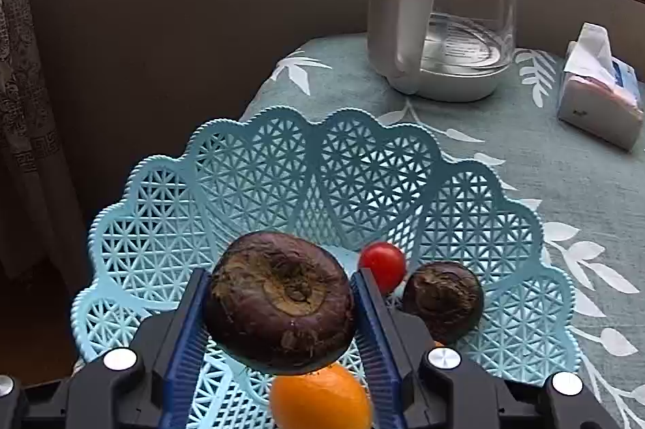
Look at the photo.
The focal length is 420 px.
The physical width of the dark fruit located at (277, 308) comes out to 4 cm.
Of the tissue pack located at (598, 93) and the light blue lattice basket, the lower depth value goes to the light blue lattice basket.
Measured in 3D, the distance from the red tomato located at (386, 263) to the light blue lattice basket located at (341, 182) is 6 cm.
